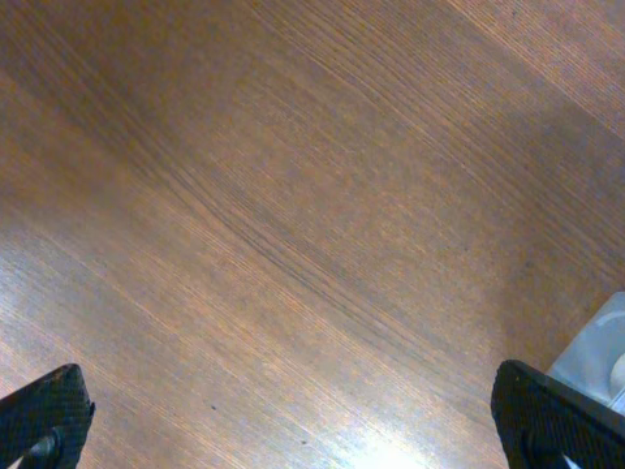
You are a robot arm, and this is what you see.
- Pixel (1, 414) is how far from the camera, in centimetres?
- 6.7 cm
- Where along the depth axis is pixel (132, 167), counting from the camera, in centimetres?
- 36.9 cm
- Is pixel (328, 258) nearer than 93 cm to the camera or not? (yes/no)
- Yes
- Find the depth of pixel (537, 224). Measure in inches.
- 14.7 in
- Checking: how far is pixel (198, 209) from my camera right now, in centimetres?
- 37.2 cm
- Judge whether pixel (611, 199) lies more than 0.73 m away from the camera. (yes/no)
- No
